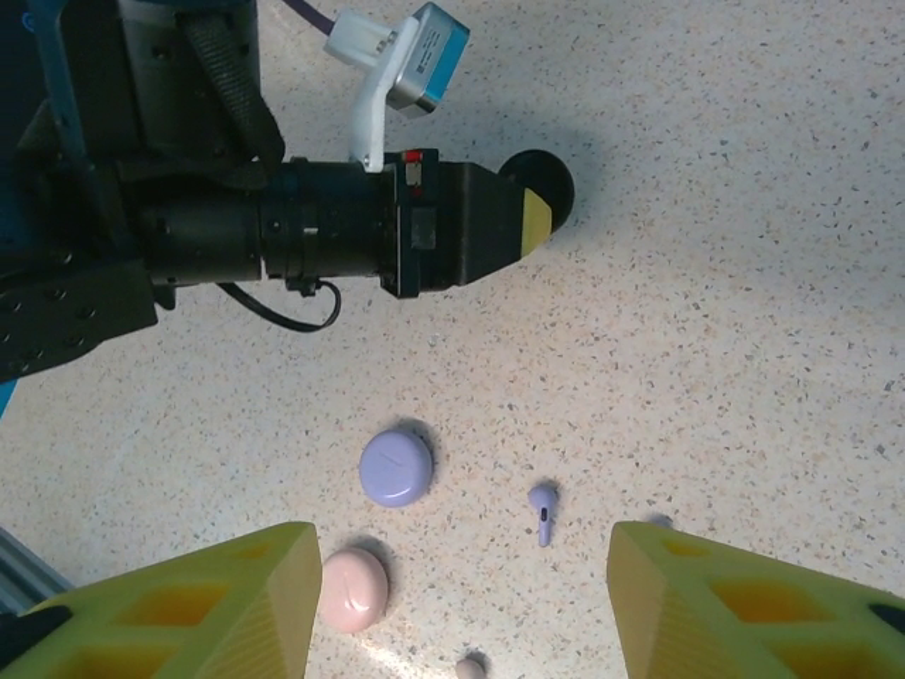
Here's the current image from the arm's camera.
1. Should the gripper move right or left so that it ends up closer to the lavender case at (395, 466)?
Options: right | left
left
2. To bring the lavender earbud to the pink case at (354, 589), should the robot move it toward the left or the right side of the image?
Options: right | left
left
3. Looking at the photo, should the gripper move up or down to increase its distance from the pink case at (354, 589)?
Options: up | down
up
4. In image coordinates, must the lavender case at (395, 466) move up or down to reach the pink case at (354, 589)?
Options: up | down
down
